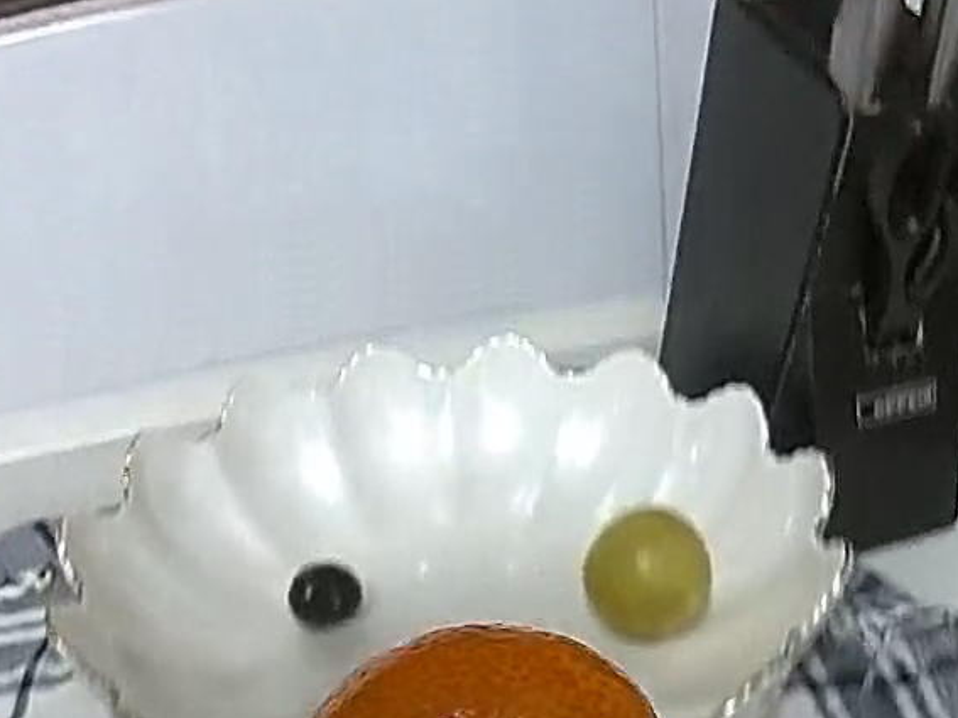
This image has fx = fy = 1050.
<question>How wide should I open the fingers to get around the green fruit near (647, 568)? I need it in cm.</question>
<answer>4.6 centimetres</answer>
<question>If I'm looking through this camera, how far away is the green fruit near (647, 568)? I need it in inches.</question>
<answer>14.4 inches</answer>
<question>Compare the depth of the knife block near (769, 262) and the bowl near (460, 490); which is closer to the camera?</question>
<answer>the knife block</answer>
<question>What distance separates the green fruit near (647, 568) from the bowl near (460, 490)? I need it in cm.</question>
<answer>13.2 centimetres</answer>
